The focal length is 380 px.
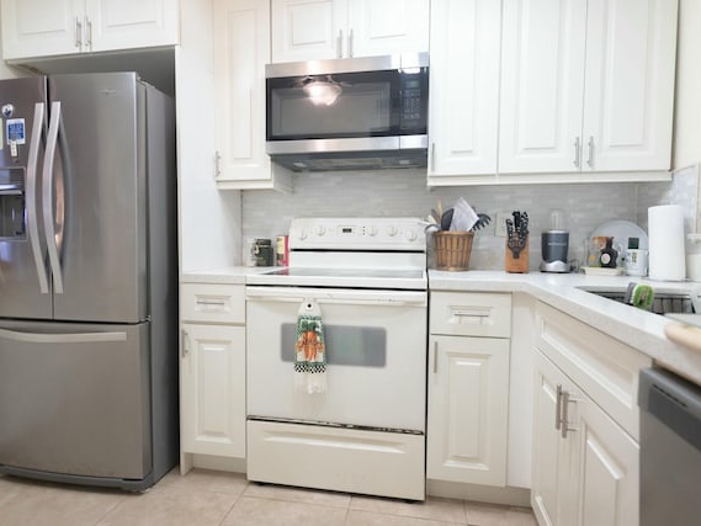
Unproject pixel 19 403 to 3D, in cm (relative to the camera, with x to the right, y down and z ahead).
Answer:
(-146, 62, 168)

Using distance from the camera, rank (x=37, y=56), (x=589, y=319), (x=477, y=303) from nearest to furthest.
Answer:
1. (x=589, y=319)
2. (x=477, y=303)
3. (x=37, y=56)

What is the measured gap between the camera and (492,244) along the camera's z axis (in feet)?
6.77

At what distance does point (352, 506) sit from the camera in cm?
156

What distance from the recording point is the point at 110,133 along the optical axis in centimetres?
155

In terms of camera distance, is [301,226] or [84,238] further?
[301,226]

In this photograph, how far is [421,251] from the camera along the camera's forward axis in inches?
78.3

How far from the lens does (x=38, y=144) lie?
1.55 m

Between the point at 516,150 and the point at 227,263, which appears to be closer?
the point at 516,150

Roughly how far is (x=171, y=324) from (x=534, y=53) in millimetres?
2071

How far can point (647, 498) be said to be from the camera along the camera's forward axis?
624 mm

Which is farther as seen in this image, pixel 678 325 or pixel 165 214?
pixel 165 214

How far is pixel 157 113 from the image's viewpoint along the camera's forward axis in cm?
166

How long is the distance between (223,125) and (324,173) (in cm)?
59

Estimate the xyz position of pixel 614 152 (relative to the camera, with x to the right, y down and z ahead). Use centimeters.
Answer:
(115, -49, 165)

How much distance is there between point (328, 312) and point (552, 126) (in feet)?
4.26

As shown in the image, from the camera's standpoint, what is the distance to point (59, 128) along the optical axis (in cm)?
156

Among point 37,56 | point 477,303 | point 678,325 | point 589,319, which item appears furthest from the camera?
point 37,56

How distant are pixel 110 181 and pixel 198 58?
0.75 metres

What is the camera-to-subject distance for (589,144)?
166 cm

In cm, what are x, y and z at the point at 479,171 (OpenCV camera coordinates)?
(61, -43, 177)

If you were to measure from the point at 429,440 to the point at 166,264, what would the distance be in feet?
4.59

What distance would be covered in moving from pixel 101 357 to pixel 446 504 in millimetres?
1577
